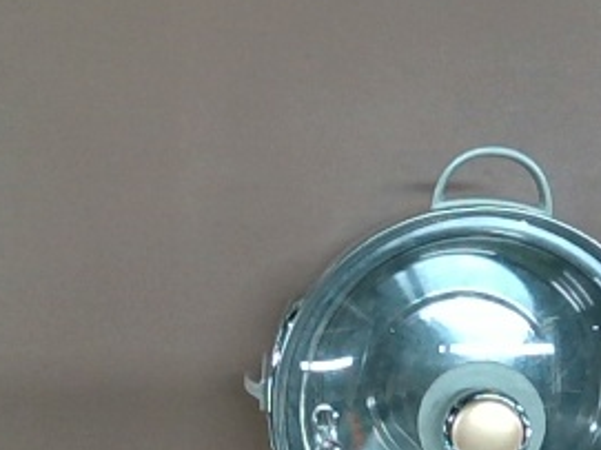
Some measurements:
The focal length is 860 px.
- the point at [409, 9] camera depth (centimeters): 63
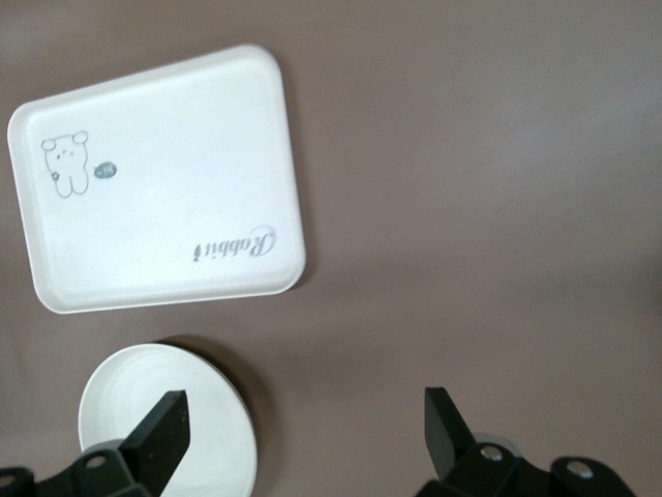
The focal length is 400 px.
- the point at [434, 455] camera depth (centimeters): 13
